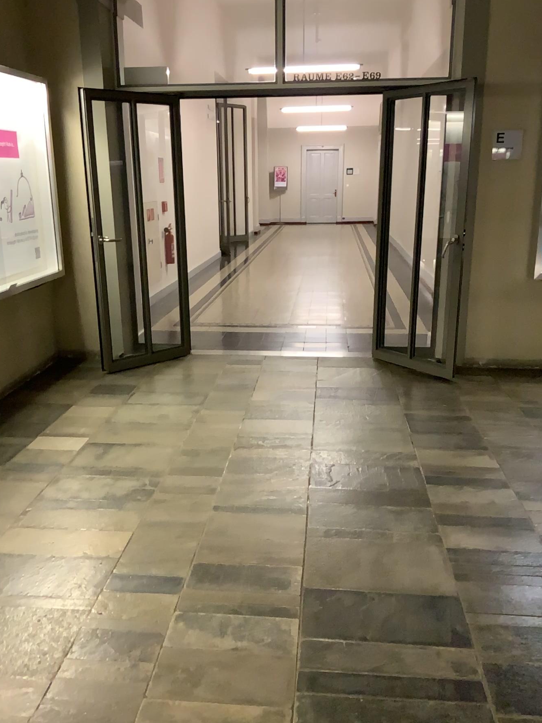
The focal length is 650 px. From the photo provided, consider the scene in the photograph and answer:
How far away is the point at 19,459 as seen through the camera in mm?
3625

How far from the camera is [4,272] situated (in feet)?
14.7

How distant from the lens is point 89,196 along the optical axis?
15.6 ft

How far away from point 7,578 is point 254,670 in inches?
43.0

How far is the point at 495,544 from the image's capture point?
2.75 metres

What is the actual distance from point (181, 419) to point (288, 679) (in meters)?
2.27

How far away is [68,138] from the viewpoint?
4757 millimetres

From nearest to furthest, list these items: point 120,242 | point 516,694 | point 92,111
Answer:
point 516,694 < point 92,111 < point 120,242

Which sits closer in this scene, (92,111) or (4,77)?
(4,77)

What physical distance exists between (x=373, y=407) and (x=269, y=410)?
0.69 metres

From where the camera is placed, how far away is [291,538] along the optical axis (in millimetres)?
2817

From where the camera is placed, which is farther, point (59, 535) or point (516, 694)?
point (59, 535)

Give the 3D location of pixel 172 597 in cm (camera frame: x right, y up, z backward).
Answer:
(-37, -88, -244)

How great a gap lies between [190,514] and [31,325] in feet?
8.23

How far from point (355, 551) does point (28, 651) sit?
130 cm

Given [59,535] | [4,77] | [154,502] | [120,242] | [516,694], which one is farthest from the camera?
[120,242]

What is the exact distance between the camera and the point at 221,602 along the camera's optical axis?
2401mm

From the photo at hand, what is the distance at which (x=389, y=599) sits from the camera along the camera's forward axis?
7.90ft

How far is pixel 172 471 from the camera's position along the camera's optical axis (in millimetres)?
3452

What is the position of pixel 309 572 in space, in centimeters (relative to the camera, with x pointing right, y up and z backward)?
(15, -83, -258)

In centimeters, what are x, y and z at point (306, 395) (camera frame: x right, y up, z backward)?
(25, -24, -454)

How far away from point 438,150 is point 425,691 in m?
3.68

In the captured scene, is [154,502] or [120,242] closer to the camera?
[154,502]
